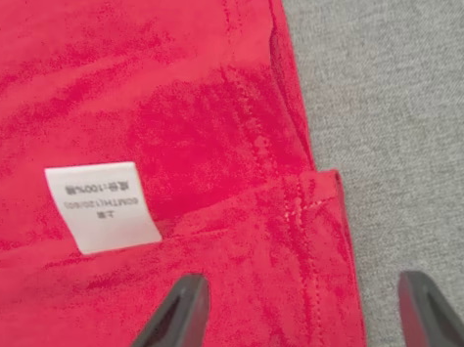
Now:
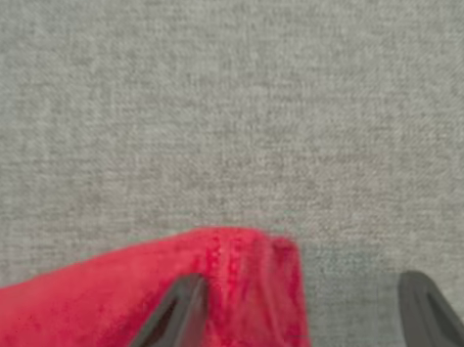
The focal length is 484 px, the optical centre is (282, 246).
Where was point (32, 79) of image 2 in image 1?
out of view
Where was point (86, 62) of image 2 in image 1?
out of view
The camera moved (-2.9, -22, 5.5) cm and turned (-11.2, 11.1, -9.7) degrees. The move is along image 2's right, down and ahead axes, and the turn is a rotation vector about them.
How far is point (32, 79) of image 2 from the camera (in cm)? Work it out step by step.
Match in image 1: out of view, so can't triangulate
Estimated depth ≈ 11.2 cm
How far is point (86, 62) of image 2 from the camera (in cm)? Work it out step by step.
Match in image 1: out of view, so can't triangulate
Estimated depth ≈ 11.3 cm
